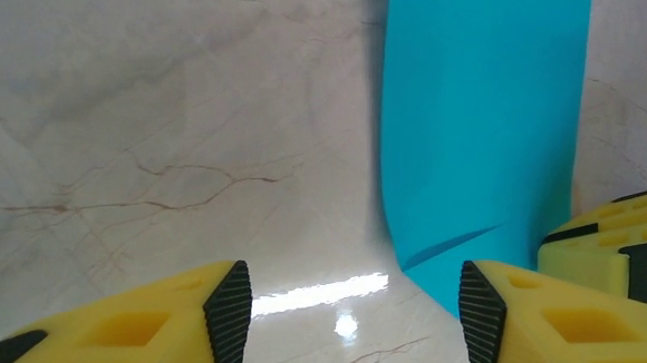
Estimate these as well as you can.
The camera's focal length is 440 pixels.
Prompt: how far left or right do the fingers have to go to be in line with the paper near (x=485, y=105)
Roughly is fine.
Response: 5 cm right.

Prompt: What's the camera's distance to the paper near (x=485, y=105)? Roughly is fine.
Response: 16 cm.

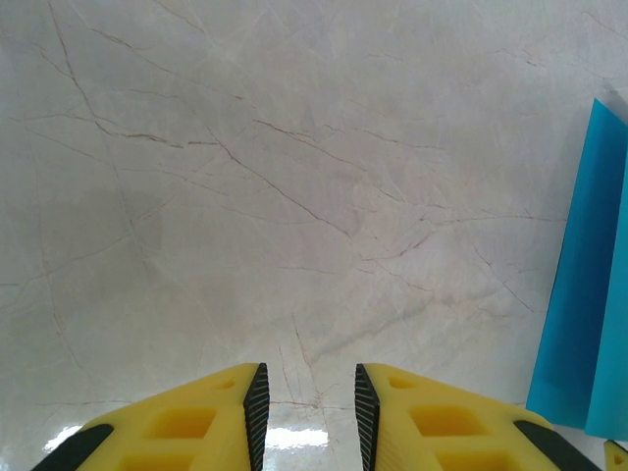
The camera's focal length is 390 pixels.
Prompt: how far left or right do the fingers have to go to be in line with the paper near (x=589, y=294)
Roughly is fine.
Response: 17 cm right.

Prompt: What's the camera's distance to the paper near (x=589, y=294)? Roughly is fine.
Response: 23 cm.

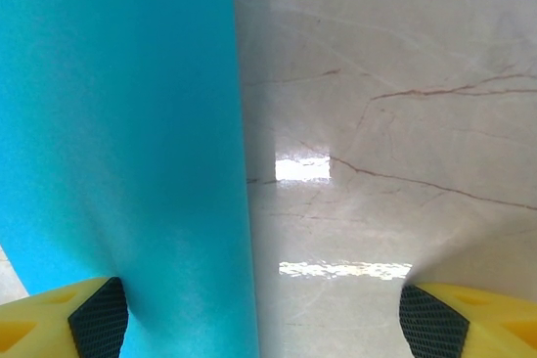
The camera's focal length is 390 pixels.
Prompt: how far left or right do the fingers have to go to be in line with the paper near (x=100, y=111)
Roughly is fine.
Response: 3 cm left.

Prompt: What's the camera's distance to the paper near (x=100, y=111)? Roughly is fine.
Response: 8 cm.

